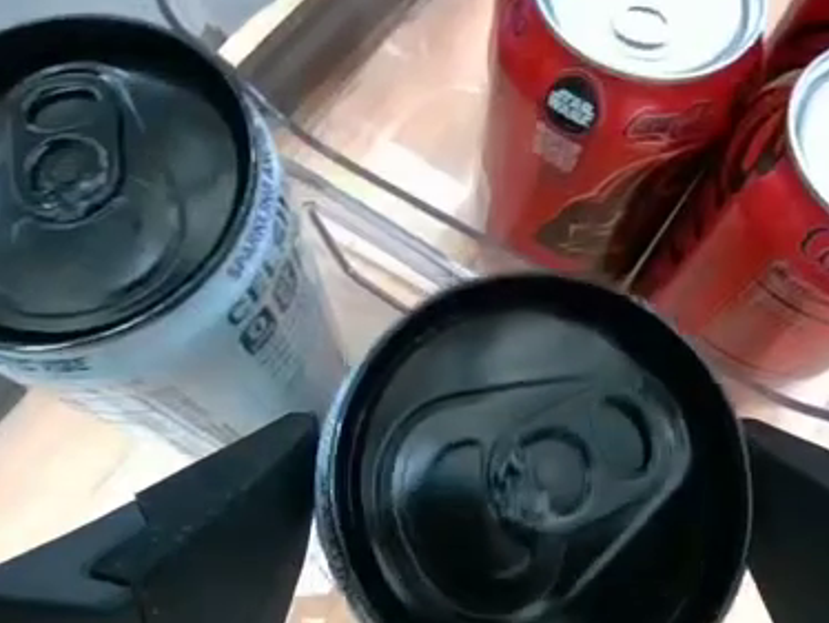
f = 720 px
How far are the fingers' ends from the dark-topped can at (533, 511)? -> 0.6 in
